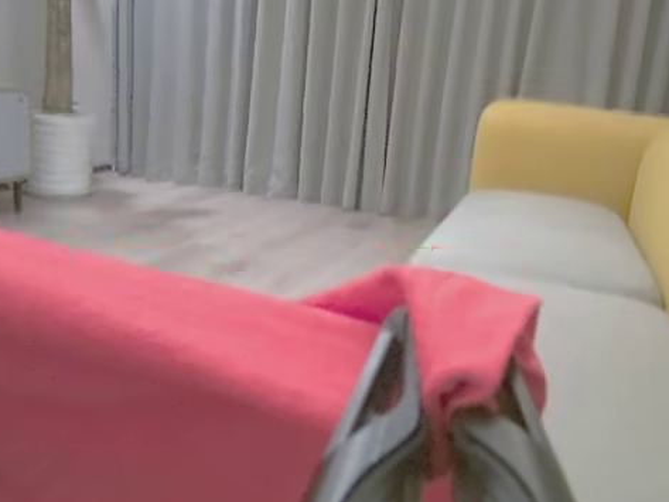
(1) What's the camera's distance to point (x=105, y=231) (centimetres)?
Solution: 278.5cm
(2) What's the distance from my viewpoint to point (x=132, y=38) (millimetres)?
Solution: 3823mm
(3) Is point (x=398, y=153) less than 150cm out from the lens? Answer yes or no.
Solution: no
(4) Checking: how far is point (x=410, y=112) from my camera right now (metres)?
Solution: 3.490m
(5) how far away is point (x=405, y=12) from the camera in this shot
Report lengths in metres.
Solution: 3.396m
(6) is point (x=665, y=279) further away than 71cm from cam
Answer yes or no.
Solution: yes
